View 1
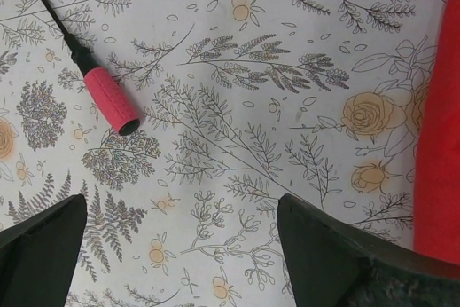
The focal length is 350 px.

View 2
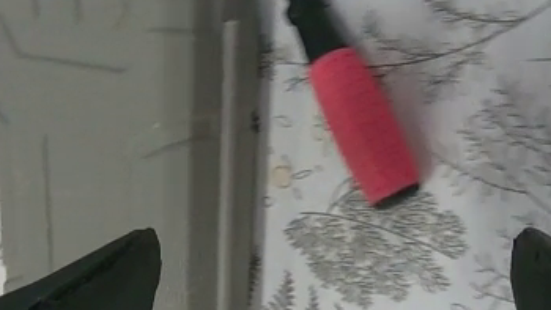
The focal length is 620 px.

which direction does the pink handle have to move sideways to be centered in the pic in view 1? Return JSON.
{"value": "right"}

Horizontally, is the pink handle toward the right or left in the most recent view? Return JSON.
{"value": "right"}

